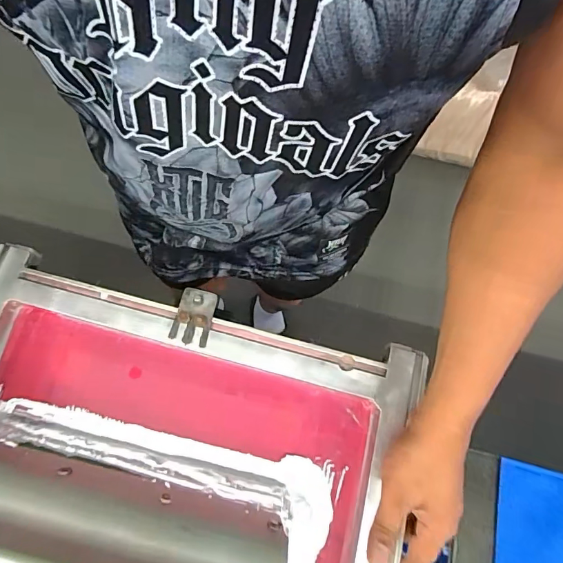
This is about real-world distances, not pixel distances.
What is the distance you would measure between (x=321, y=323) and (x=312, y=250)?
858 mm

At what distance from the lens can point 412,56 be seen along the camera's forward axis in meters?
0.190

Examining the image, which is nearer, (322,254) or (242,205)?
(242,205)

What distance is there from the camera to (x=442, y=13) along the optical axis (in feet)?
0.566

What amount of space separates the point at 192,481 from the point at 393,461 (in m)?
0.180

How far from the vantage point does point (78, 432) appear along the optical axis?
16.48 inches

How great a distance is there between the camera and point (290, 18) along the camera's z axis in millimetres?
178

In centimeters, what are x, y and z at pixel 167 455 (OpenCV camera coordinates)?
(-11.4, 17.1, 41.8)

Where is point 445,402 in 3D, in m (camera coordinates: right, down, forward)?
(0.132, 0.098, 0.368)

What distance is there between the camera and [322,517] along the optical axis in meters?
0.421

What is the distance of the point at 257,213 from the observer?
0.332 metres

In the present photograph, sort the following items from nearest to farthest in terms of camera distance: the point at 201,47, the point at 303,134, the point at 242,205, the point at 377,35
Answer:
the point at 377,35 → the point at 201,47 → the point at 303,134 → the point at 242,205

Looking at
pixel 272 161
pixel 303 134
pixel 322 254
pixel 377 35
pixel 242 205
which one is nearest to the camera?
pixel 377 35

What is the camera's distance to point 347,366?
0.446m

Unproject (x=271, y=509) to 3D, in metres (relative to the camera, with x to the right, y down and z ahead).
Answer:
(-0.011, 0.203, 0.391)

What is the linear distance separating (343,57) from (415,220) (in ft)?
3.982

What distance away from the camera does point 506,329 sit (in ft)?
1.156

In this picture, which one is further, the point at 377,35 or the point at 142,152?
the point at 142,152

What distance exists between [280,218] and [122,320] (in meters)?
0.215

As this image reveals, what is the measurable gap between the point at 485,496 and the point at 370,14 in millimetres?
460

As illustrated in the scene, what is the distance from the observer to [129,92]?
220 millimetres

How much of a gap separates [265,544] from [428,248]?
1.120 metres

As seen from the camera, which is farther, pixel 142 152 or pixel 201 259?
pixel 201 259
